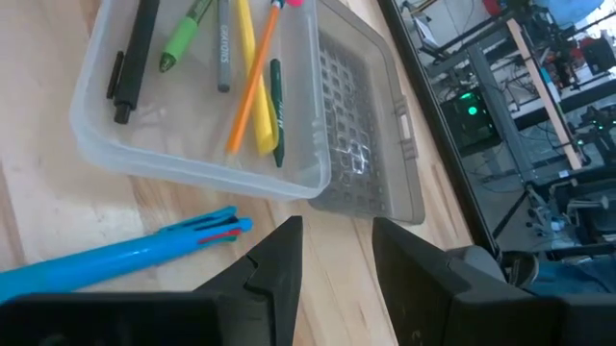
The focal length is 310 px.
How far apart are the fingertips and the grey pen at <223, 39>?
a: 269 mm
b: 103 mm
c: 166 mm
c
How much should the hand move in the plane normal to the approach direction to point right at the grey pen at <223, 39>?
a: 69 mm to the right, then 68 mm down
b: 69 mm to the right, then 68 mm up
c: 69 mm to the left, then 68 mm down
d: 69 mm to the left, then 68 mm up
d
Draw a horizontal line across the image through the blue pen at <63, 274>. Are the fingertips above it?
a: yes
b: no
a
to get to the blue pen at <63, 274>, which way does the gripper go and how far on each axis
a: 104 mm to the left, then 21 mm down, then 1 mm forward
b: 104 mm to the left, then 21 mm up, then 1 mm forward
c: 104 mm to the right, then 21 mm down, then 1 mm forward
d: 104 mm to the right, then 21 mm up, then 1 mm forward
a
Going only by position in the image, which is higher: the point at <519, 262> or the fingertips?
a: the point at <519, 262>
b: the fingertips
b
